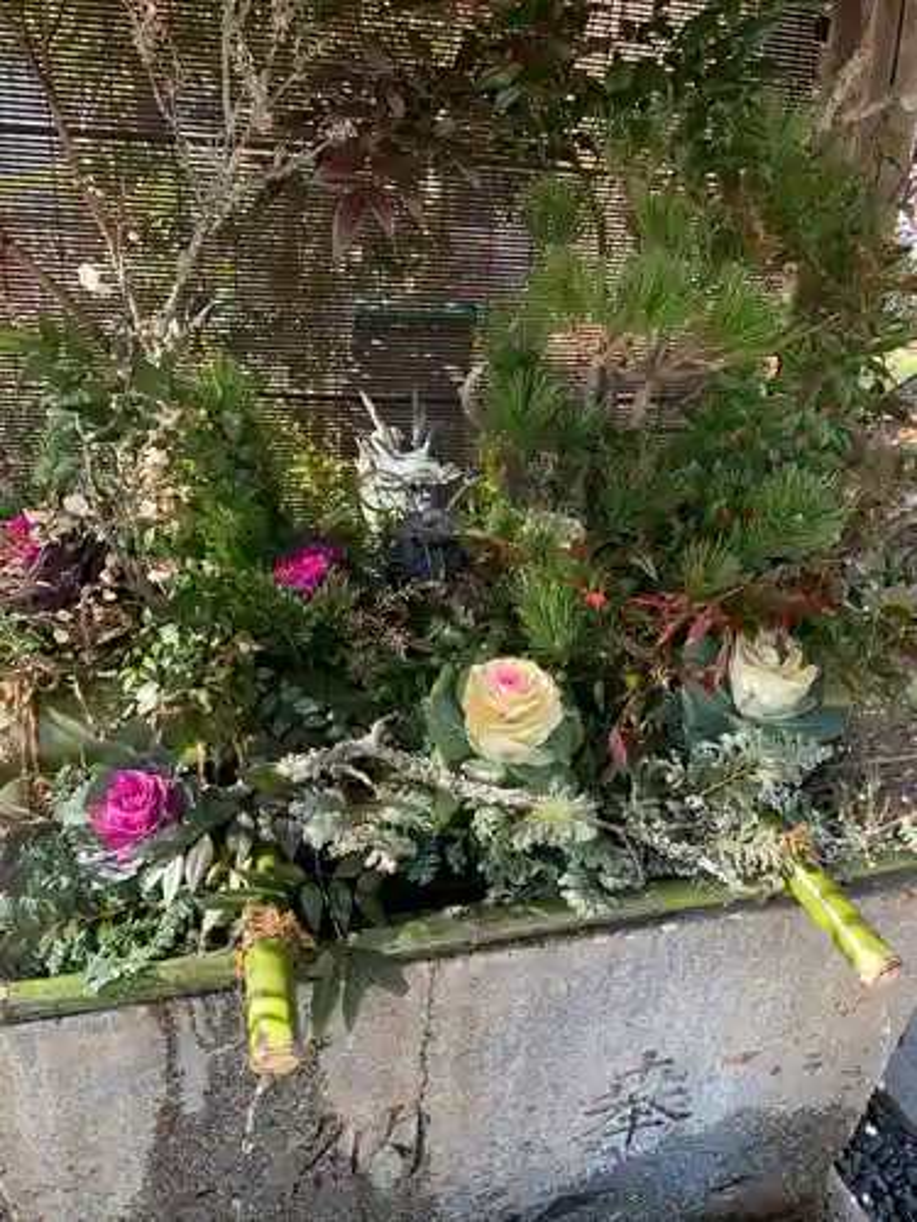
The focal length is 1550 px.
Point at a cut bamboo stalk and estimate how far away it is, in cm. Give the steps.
Position in the image: (270, 986)
Edge pixels: (262, 854), (275, 1076)
Span in the image = sqrt((275 - 262)**2 + (1076 - 854)**2) = 222 px
Real span ~ 20.7 cm
Distance = focal length * real span / span in the image = 1550 * 20.7 / 222 = 144.5 cm
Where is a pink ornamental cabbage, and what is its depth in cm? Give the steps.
Position in the image: (135, 810)
Edge pixels: (103, 839), (167, 775)
Span in the image = sqrt((167 - 103)**2 + (839 - 775)**2) = 91 px
Real span ~ 8.7 cm
Distance = focal length * real span / span in the image = 1550 * 8.7 / 91 = 148.2 cm
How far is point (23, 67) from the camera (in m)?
1.862
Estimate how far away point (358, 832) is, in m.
1.579
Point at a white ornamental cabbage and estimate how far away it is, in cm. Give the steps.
Position in the image: (769, 675)
Edge pixels: (747, 636), (788, 714)
Span in the image = sqrt((788 - 747)**2 + (714 - 636)**2) = 88 px
Real span ~ 9.3 cm
Distance = focal length * real span / span in the image = 1550 * 9.3 / 88 = 163.8 cm
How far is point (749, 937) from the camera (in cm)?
168.7
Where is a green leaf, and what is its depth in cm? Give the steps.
Position in the image: (324, 991)
Edge pixels: (319, 1037), (331, 951)
Span in the image = sqrt((331 - 319)**2 + (1037 - 951)**2) = 87 px
Real span ~ 8.5 cm
Distance = focal length * real span / span in the image = 1550 * 8.5 / 87 = 151.4 cm
